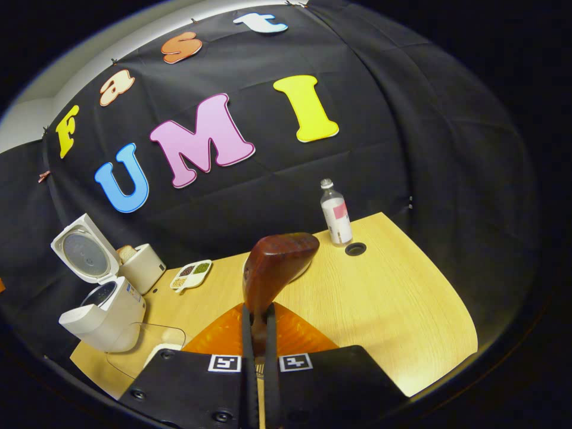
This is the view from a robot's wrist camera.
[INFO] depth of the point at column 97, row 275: 38.7 cm
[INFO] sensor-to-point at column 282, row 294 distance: 40.2 cm
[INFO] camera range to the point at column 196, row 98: 53.6 cm
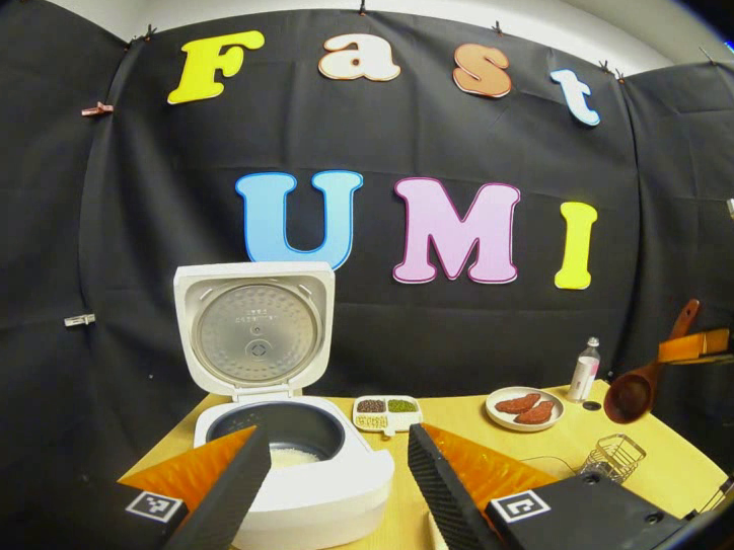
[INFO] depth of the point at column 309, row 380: 52.6 cm
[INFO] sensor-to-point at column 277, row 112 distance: 76.7 cm
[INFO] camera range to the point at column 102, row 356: 72.1 cm
